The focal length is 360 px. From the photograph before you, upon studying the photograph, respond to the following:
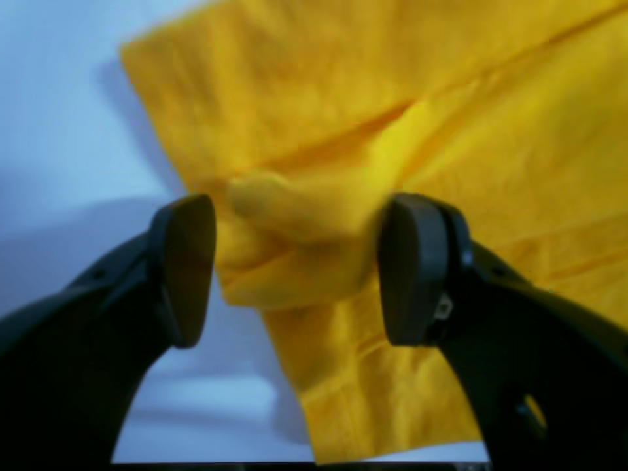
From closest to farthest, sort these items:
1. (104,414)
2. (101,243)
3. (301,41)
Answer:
(104,414)
(301,41)
(101,243)

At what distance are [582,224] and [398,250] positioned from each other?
0.080 m

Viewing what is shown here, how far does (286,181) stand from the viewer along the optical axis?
12.9cm

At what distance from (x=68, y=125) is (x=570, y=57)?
195mm

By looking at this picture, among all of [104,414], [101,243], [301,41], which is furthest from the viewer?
[101,243]

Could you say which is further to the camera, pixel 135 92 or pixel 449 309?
pixel 135 92

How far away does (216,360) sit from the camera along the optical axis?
0.180 meters

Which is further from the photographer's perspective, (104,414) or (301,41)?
(301,41)

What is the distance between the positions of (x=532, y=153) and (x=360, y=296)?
8.0 centimetres

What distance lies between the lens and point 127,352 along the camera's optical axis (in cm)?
7.7

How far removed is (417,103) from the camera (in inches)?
4.91

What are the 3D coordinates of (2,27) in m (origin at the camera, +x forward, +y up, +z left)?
(0.148, 0.090, 0.134)

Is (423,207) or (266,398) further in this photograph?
(266,398)

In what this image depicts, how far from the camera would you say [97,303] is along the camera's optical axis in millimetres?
70

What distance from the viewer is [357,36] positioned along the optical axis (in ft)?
0.393

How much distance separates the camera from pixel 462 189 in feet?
0.429

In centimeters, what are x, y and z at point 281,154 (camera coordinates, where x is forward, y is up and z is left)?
(13.7, 3.1, 1.2)

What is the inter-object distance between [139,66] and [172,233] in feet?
0.275

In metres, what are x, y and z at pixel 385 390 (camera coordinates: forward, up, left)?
(0.154, -0.067, -0.031)

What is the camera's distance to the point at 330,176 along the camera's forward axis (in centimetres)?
12.4

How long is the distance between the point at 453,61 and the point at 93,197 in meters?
0.162

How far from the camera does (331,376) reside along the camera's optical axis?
0.154 meters
